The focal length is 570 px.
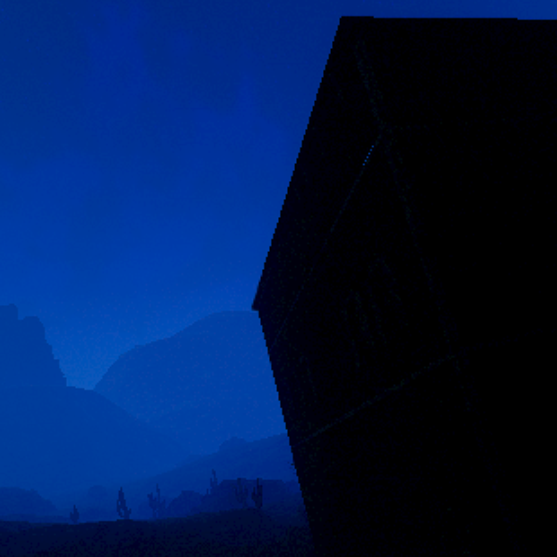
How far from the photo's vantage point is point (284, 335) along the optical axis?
20762mm

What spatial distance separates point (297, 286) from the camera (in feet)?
58.0

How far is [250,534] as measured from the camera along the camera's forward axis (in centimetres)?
4491

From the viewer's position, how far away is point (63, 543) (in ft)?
141

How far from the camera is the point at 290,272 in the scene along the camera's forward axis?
18.3m

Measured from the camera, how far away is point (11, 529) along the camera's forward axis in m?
57.8

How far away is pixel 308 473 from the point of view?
68.6 ft

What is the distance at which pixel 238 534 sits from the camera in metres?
44.6
